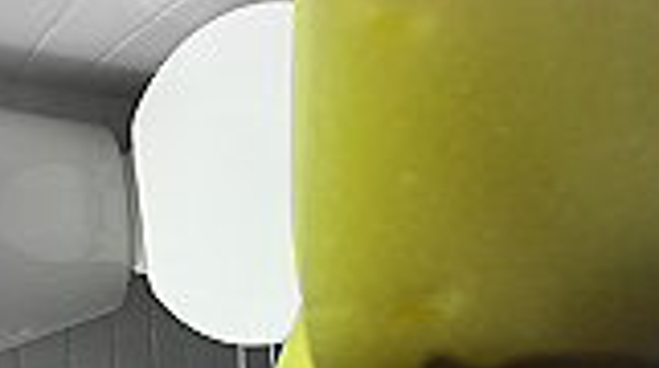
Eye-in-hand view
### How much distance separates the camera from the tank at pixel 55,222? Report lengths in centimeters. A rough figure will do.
55 centimeters.

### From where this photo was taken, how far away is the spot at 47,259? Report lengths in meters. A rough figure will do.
0.54 meters.

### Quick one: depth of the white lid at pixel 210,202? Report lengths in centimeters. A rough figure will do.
31 centimeters.

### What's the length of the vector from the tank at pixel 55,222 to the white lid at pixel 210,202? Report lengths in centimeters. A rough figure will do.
40 centimeters.

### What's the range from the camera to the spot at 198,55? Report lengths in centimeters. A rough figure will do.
31 centimeters.

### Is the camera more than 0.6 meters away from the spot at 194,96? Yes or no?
No.

